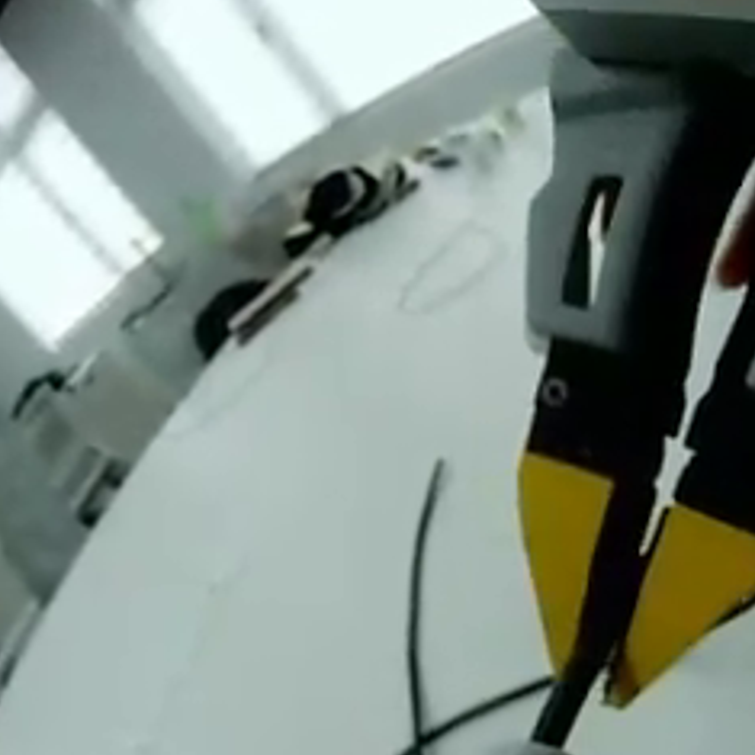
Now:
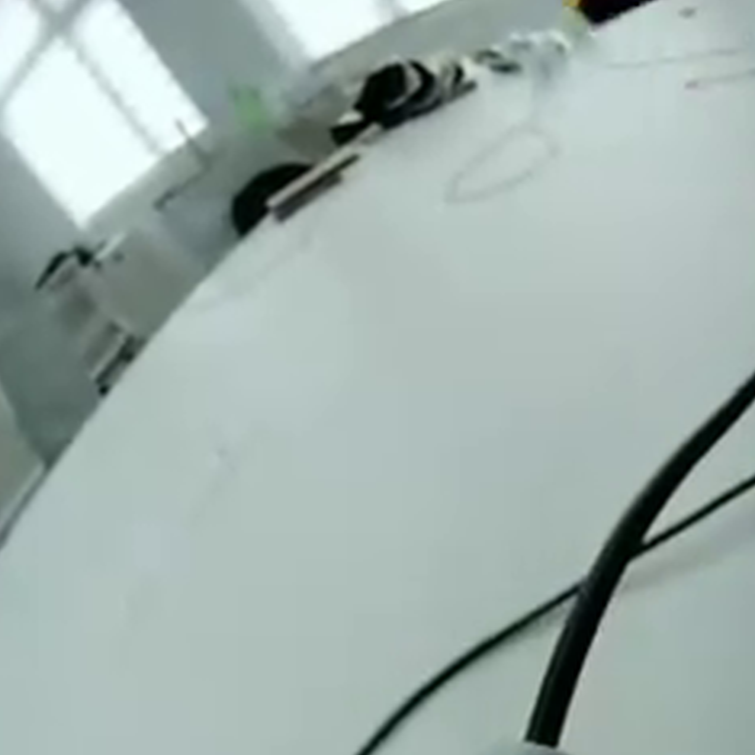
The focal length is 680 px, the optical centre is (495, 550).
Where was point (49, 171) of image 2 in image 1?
[15, 297]
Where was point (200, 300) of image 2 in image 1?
[177, 426]
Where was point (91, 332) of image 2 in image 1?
[71, 459]
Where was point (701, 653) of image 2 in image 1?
[687, 749]
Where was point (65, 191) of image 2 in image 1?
[32, 316]
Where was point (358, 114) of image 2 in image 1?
[307, 225]
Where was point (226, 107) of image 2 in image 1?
[179, 223]
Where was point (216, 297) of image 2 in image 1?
[192, 423]
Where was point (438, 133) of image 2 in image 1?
[387, 238]
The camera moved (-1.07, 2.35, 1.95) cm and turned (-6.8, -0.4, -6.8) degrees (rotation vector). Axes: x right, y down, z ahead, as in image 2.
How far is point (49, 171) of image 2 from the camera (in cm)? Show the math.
In image 1: (15, 297)
Lens distortion: too large to triangulate
Estimated depth ≈ 277.9 cm
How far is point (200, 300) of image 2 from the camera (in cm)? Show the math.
In image 1: (177, 426)
Lens distortion: too large to triangulate
Estimated depth ≈ 113.0 cm
